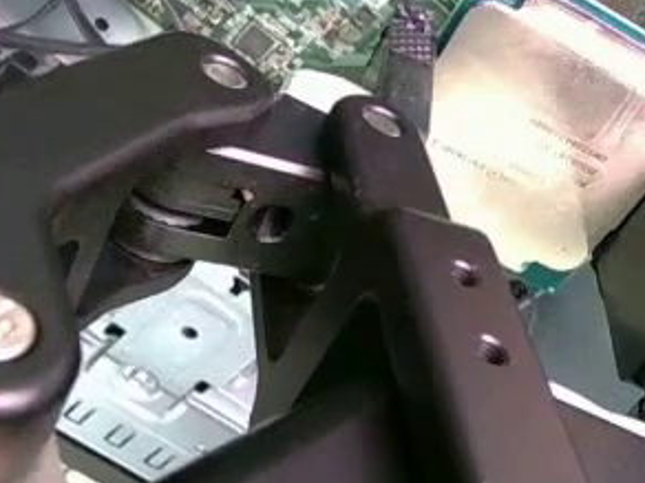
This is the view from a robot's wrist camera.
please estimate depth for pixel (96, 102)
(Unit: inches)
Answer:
4 inches
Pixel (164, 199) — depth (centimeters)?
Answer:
10 centimeters
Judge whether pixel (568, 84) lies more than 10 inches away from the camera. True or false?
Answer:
False
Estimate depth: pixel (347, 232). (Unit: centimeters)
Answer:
10 centimeters
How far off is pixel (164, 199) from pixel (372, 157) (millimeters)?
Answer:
24 millimeters
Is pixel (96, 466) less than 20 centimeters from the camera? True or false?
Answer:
False
